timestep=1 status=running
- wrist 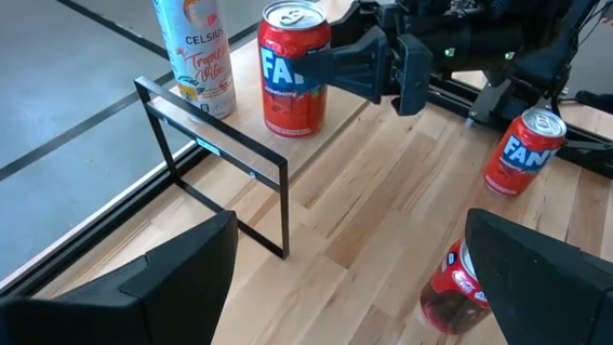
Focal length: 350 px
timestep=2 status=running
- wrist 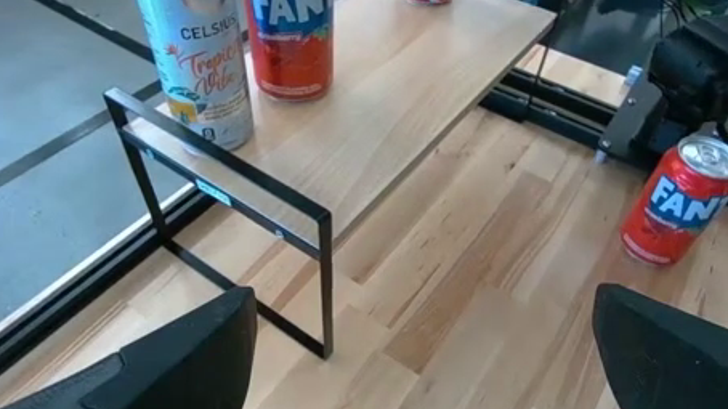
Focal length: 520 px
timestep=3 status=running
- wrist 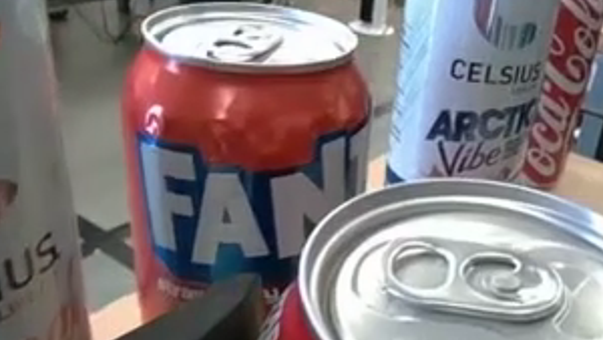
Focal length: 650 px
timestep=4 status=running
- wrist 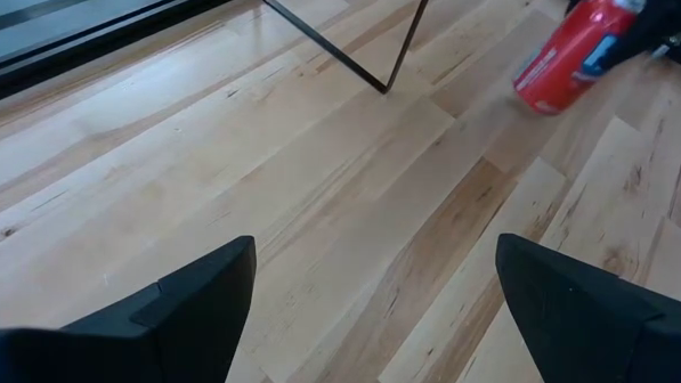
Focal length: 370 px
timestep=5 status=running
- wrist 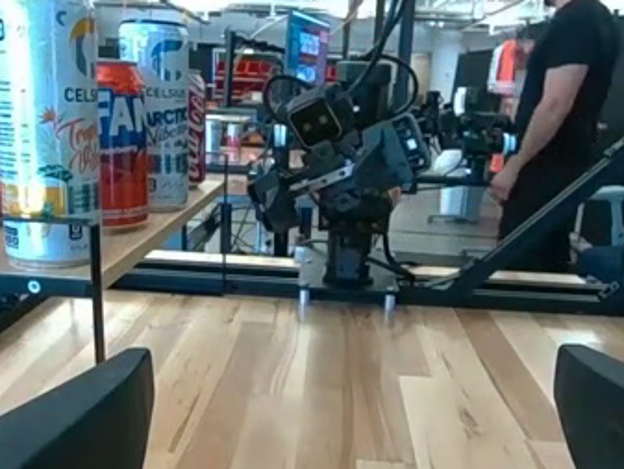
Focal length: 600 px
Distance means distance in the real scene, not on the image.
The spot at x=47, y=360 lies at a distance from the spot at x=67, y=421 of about 538 millimetres.
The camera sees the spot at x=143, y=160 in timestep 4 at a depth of 298 millimetres.
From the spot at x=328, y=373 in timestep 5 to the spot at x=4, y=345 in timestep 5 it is 321 millimetres.
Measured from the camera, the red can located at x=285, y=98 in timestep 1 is 317 millimetres away.
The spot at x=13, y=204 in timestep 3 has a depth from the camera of 115 millimetres.
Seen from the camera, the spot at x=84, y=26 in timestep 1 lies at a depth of 2482 millimetres.
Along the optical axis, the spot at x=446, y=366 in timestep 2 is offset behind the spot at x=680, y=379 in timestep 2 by 358 millimetres.
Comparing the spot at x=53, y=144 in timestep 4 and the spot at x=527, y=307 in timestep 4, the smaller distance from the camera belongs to the spot at x=527, y=307 in timestep 4.
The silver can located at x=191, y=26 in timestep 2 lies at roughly 309 millimetres from the camera.
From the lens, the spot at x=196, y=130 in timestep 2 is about 366 millimetres away.
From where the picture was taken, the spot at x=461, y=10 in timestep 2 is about 551 millimetres away.
